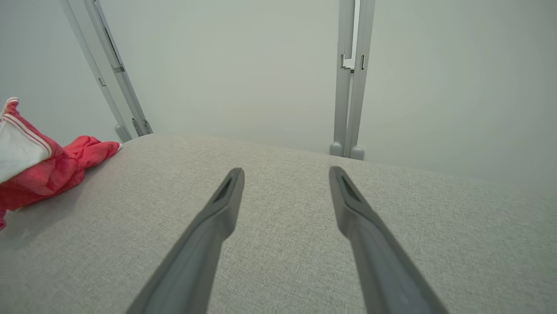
[request] Where in the image can you see the garment?
[reply] (x=47, y=170)
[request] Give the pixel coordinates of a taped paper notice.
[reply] I don't see any taped paper notice in this image.
[request] How much distance separates the camera from the surface at (x=493, y=141)?
[reply] ~0.493 m
[request] I'd like the distance from the camera to the surface at (x=129, y=13).
[reply] ~0.813 m
